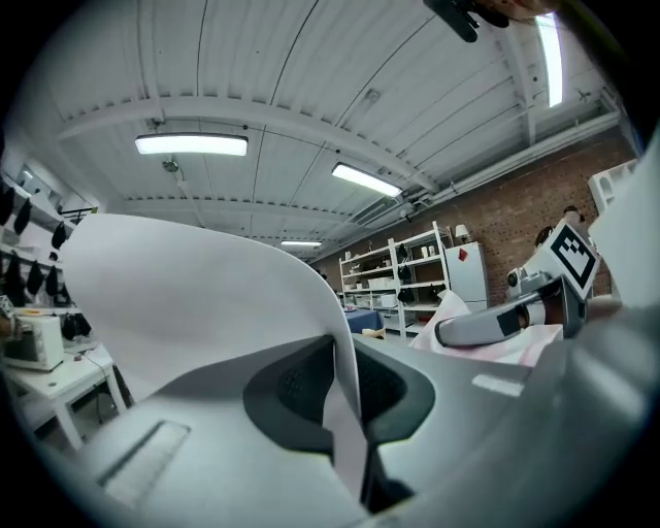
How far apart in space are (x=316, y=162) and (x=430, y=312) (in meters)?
3.242

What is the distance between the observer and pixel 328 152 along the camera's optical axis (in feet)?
5.851

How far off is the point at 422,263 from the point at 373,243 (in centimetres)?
160.8

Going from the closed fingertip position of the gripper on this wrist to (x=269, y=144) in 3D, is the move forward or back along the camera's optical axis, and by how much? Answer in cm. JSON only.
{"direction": "forward", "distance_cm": 142.8}

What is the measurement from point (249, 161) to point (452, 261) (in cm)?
320.8

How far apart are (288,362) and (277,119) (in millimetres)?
1734

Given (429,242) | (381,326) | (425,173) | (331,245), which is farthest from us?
(331,245)

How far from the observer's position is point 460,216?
2261 millimetres

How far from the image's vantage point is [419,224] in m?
3.005

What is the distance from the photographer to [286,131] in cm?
139.8

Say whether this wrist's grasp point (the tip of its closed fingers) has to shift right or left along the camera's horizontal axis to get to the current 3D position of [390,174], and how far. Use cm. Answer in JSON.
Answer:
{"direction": "right", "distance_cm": 98.2}

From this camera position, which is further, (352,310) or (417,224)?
(417,224)

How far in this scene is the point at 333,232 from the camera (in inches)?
178.72

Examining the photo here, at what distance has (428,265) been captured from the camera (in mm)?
2820

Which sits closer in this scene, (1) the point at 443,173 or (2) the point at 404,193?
(1) the point at 443,173

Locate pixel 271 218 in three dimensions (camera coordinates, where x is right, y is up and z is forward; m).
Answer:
(-1.328, 0.941, 3.330)

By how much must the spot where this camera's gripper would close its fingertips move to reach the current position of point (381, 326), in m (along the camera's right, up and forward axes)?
(0.663, -0.835, 1.799)

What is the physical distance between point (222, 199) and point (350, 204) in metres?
2.507

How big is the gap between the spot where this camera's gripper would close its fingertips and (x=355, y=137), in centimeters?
204.8

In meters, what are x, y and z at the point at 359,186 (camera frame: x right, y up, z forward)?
(0.515, 1.307, 2.582)

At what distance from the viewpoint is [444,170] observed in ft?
6.966

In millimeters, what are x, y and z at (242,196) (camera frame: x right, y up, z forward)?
(-1533, 1108, 2403)

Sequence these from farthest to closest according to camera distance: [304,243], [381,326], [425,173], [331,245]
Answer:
[331,245] → [304,243] → [425,173] → [381,326]

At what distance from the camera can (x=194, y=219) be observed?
2.638m

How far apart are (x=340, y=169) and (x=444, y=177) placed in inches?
85.49

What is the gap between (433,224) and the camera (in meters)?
2.214

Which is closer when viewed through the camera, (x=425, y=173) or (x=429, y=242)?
(x=425, y=173)
